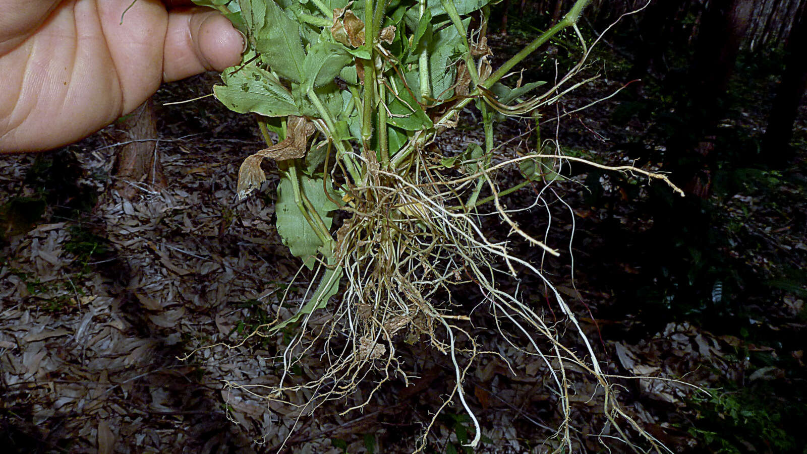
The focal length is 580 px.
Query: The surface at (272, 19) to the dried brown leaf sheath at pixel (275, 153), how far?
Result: About 0.047 m.
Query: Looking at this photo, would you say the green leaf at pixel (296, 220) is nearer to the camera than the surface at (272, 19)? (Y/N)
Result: N.
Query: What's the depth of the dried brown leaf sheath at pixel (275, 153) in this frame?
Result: About 0.209 m.
